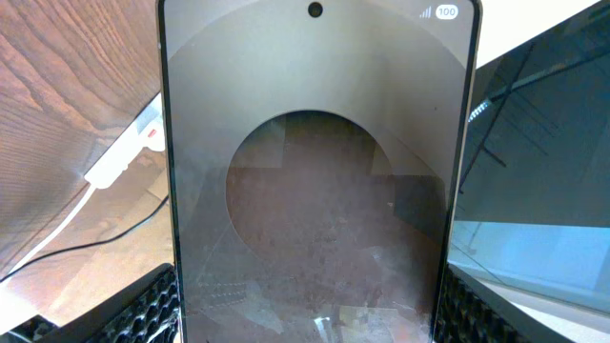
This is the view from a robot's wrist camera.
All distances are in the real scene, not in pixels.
point (322, 249) ↔ point (121, 244) distance:
101.8 centimetres
depth separation point (335, 80) to point (526, 273):
138.9 centimetres
depth difference (point (531, 264) farther than point (240, 300)):
136.4 centimetres
point (185, 112) depth:
7.9 centimetres
